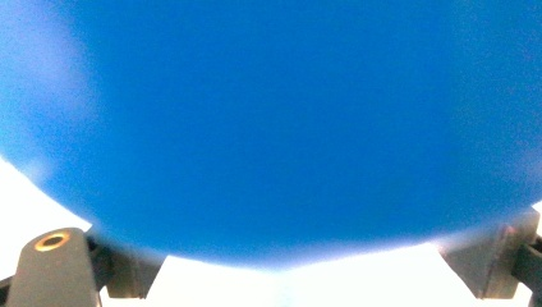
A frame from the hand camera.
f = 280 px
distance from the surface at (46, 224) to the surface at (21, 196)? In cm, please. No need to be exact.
4 centimeters.
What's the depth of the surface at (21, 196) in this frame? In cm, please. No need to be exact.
20 centimeters.
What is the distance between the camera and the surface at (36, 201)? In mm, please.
192 millimeters.
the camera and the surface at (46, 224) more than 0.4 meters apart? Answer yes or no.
No.
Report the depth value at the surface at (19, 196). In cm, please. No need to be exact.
20 centimeters.
